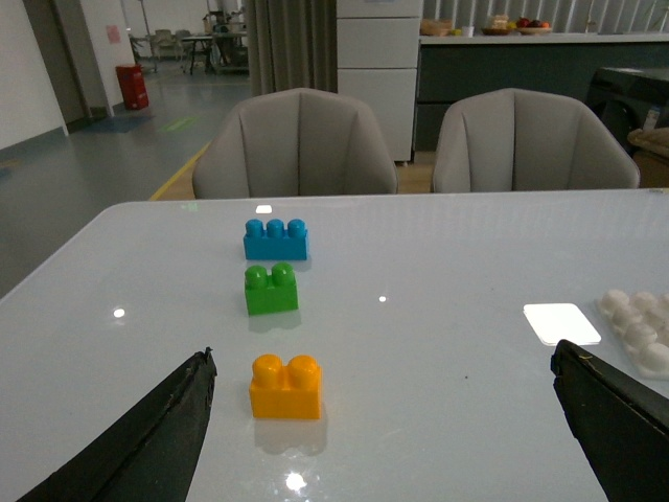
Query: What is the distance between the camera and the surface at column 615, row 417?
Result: 7.9cm.
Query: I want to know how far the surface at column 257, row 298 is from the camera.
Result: 51.6cm.
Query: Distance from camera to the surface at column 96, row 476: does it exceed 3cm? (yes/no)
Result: Yes.
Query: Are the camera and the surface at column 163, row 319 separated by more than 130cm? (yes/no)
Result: No.
